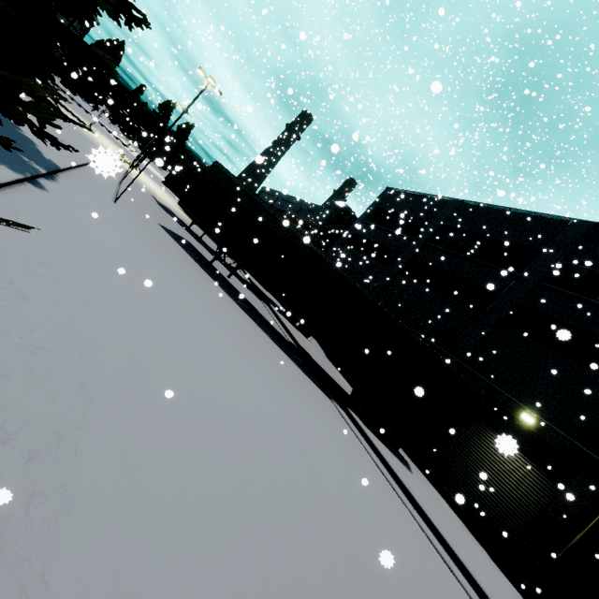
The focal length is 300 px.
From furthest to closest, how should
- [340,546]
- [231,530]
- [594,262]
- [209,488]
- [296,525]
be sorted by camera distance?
[594,262], [340,546], [296,525], [209,488], [231,530]

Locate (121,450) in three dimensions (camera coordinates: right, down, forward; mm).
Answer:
(-1849, 1567, 3105)

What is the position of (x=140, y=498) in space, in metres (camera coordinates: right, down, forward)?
(-1.52, 1.90, 2.86)

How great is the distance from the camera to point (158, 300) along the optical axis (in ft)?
23.0

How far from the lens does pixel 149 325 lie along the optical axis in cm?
574

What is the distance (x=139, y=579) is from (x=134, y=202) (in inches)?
579

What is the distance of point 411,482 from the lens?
31.8ft

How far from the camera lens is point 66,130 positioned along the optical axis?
1503 cm

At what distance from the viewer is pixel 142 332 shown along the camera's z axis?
531 cm

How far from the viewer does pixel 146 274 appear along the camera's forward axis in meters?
7.80

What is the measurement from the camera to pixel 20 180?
616 cm

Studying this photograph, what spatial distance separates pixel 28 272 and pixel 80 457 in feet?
9.36

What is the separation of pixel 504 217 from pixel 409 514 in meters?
18.9

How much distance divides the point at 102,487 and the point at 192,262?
1149cm

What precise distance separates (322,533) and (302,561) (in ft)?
2.76

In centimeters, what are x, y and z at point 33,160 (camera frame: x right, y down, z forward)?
(-665, -347, 748)

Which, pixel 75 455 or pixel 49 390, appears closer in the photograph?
pixel 75 455

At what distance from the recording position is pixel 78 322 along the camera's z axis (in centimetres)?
408

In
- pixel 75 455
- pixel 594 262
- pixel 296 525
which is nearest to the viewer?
pixel 75 455

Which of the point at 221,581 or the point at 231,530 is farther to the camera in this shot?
the point at 231,530

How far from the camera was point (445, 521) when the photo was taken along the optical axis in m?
8.98

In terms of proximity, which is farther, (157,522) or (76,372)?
(76,372)

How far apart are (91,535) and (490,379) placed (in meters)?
16.8
